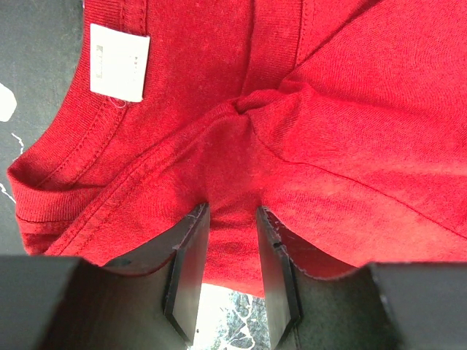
- If this photo were placed immediately to the right of another photo, would the red cloth seen at <317, 111> be closer to the join than to this photo's outer edge?
= no
- Swinging the camera to the left, is the red cloth seen at <317, 111> lost from view later or earlier than the middle of the current shot?
= earlier
